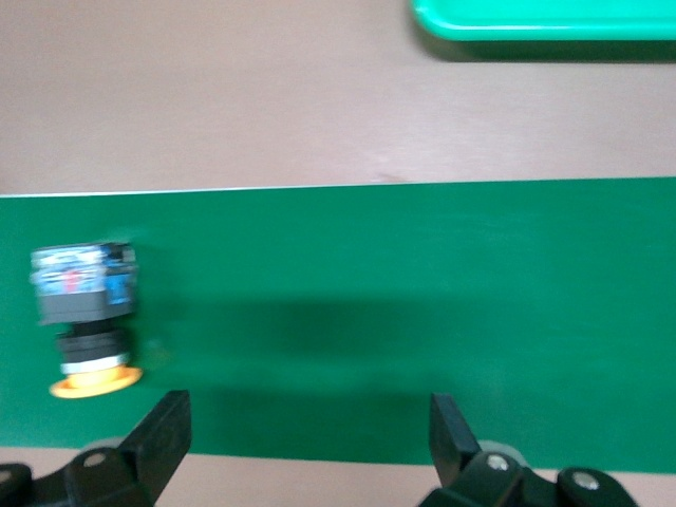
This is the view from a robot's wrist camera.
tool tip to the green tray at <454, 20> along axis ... 10.5 centimetres.
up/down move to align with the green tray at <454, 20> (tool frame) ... Up by 19.2 centimetres.
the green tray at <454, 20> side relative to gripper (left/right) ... Right.
